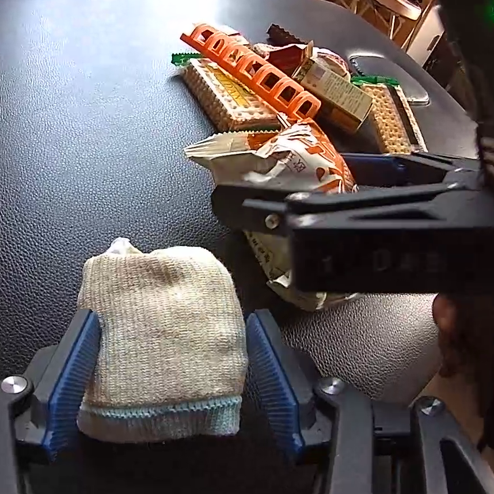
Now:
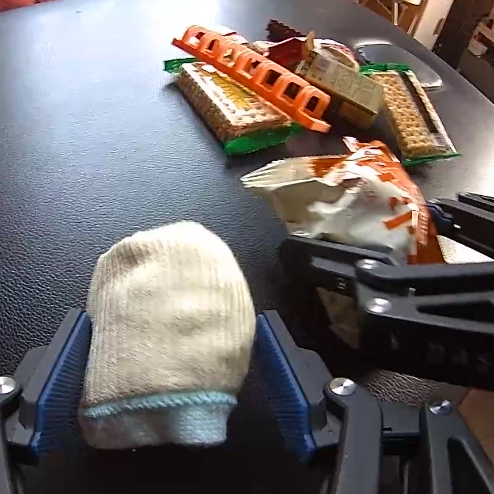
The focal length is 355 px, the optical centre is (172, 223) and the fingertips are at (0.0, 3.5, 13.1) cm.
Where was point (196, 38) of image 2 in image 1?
[202, 36]
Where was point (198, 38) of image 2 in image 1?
[205, 36]
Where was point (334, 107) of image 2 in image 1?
[324, 112]
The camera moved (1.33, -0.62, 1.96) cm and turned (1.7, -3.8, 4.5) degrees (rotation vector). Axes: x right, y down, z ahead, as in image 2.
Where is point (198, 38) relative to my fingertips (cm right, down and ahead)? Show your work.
Same point in image 1: (205, 36)
Lens distortion: large, but it mostly cancels out here
Corrected for the turn = (205, 36) rotated by (-1.7, 3.8, -4.5) degrees = (214, 45)
Disparity in x = 214 - 198 = 16 px
Pixels from centre = 214 - 172 = 42 px
Depth = (focal length · move right - pixels from centre · move ahead) / disparity = (355 · 1.33 - 42 · 1.96) / 16 = (472.15 - 82.32) / 16 = 389.83 / 16 = 24.4 cm
Right of the camera ≈ 2.0 cm
Down from the camera ≈ -14.1 cm
Offset = (right, down, depth) - fingertips = (2.0, -14.1, 24.4) - (0.0, 3.5, 13.1) = (2.0, -17.6, 11.3) cm
Would the fingertips close on that exact spot? no
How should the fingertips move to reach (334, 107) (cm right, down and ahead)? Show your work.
Same point in image 1: (324, 112)
Lens distortion: too large to triangulate
Estimated depth ≈ 25.1 cm
Right of the camera ≈ 13.0 cm
Down from the camera ≈ -9.2 cm
Offset = (right, down, depth) - fingertips = (13.0, -9.2, 25.1) - (0.0, 3.5, 13.1) = (13.0, -12.7, 12.0) cm
Would the fingertips close on that exact spot? no
